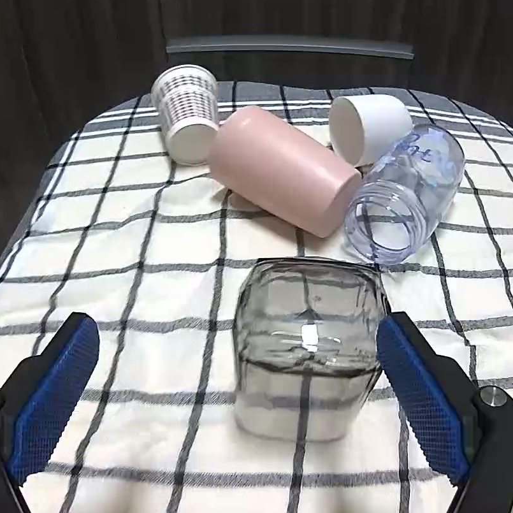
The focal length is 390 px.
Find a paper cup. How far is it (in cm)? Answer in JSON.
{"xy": [187, 113], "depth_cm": 35.4}
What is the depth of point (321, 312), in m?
0.150
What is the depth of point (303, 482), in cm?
16.8
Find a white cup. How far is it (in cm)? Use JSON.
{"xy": [368, 125], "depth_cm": 32.6}
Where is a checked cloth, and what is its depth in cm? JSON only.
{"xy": [155, 502], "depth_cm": 16.0}
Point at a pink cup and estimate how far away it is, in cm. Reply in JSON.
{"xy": [265, 160], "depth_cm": 29.0}
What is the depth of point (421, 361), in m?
0.082
